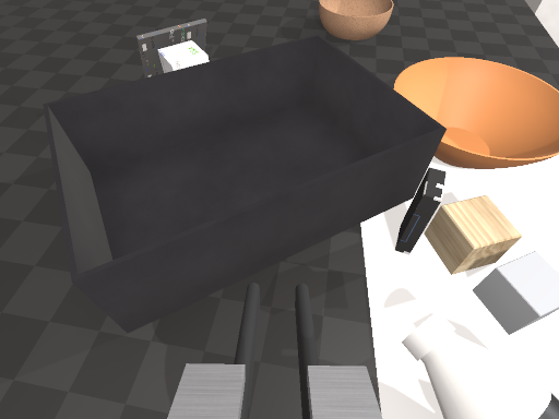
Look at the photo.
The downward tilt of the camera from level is 52°.
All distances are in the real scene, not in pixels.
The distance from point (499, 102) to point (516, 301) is 0.235m.
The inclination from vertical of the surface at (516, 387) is 84°.
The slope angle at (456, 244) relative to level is 90°.
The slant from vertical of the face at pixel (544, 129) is 40°.
